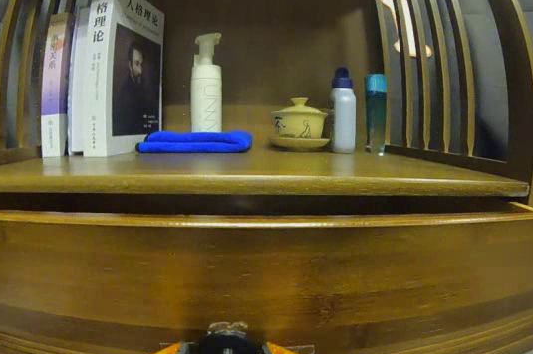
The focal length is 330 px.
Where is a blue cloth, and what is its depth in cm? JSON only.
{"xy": [163, 142], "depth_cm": 39.9}
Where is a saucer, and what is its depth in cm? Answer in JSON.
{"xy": [301, 144], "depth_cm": 42.4}
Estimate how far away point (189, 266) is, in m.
0.133
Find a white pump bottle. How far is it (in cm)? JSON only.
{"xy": [208, 78], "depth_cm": 42.0}
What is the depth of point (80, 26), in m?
0.335
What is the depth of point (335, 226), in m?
0.127
